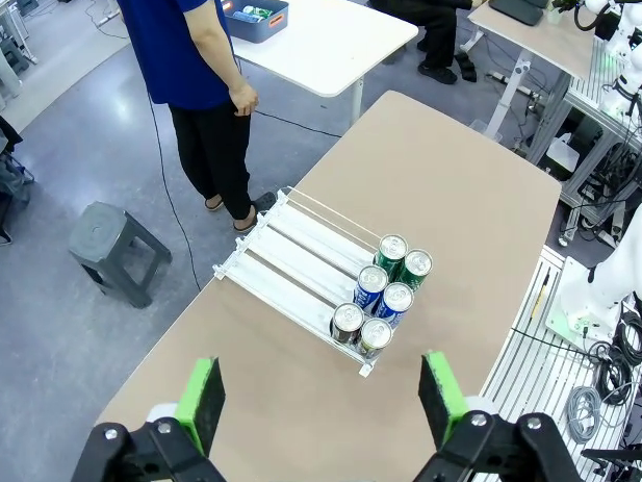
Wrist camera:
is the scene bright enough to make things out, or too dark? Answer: Bright enough, evenly lit
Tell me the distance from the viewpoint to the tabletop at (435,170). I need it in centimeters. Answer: 91.7
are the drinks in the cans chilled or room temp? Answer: Can't tell the drinks' temperature from a photo.
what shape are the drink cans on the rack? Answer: Cylindrical
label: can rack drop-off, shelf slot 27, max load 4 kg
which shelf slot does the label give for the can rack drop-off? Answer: Slot 27
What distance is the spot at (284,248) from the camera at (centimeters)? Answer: 81.0
